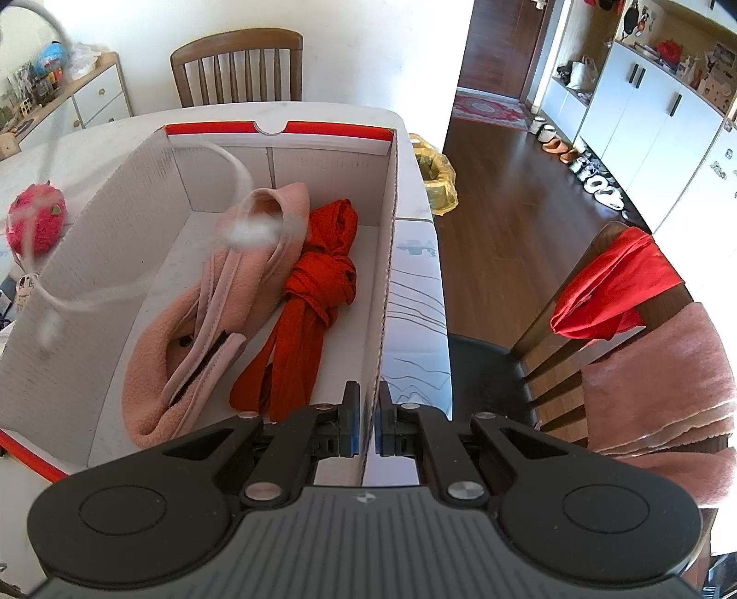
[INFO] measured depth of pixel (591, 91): 1.664 metres
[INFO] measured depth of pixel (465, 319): 1.121 metres
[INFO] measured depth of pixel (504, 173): 1.665 metres
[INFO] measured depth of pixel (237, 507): 0.050 metres
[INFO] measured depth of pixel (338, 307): 0.262 metres
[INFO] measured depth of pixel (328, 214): 0.268 metres
